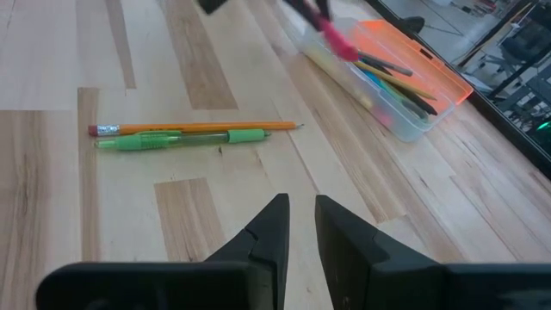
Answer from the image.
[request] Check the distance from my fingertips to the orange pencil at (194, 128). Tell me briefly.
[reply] 15.5 centimeters, roughly.
